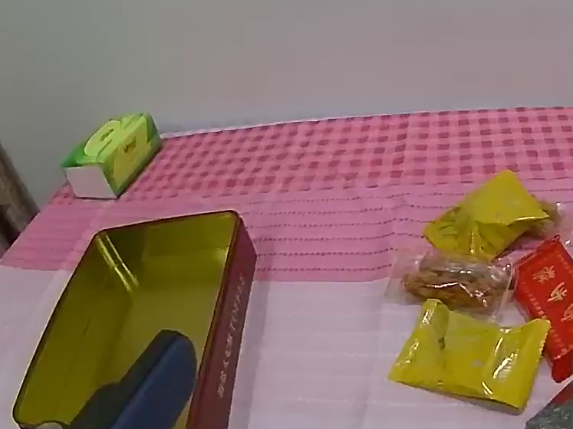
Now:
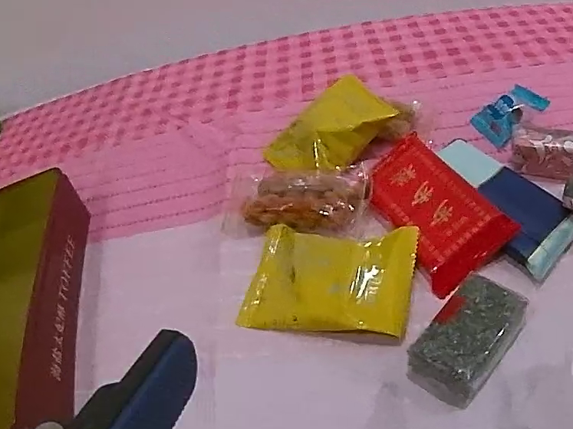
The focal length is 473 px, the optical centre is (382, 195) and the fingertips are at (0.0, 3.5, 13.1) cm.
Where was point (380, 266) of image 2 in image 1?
[515, 350]
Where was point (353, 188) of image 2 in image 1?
[501, 278]
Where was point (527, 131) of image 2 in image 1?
out of view
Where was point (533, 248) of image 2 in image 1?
out of view
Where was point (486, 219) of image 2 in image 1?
out of view
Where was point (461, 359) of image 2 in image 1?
out of view
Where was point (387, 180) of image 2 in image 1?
[531, 276]
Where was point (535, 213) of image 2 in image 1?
out of view
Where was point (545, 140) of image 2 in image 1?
out of view
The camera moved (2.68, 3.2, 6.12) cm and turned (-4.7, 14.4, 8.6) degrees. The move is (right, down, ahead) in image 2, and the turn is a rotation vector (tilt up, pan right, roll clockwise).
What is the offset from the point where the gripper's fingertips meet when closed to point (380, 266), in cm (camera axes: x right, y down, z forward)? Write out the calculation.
Match in image 1: (515, 350)
Lens distortion: too large to triangulate
Estimated depth: about 26.7 cm
Right of the camera = (x - centre x) * depth / focal length = (380 - 382) * 26.7 / 473 = -0.1 cm
Down from the camera = (y - centre y) * depth / focal length = (266 - 195) * 26.7 / 473 = 4.0 cm
From the fingertips = (right, down, depth) - fingertips = (-0.1, 4.0, 26.7) - (0.0, 3.5, 13.1) = (-0.1, 0.5, 13.6) cm
Would closing now pinch that exact spot? no
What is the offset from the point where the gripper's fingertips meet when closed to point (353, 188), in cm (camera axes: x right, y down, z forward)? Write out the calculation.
Match in image 1: (501, 278)
Lens distortion: too large to triangulate
Estimated depth: about 31.0 cm
Right of the camera = (x - centre x) * depth / focal length = (353 - 382) * 31.0 / 473 = -1.9 cm
Down from the camera = (y - centre y) * depth / focal length = (188 - 195) * 31.0 / 473 = -0.5 cm
From the fingertips = (right, down, depth) - fingertips = (-1.9, -0.5, 31.0) - (0.0, 3.5, 13.1) = (-1.9, -4.0, 17.9) cm
Would closing now pinch that exact spot? no
